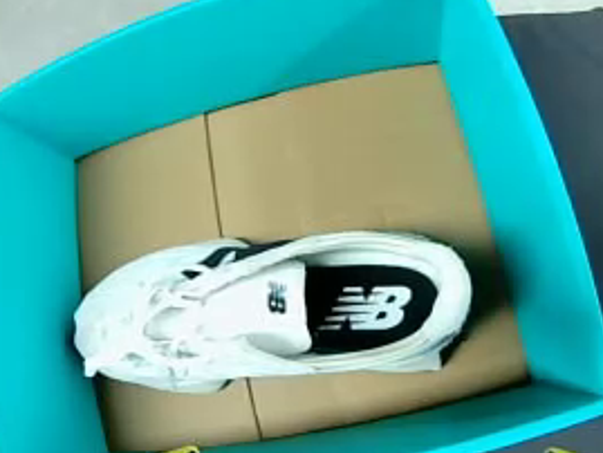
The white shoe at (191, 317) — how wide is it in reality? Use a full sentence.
The white shoe at (191, 317) is approximately 0.08 meters in width.
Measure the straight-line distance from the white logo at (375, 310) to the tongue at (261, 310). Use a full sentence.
The white logo at (375, 310) and the tongue at (261, 310) are 0.08 meters apart.
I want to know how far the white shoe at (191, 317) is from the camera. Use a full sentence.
The white shoe at (191, 317) sits 0.27 meters from the camera.
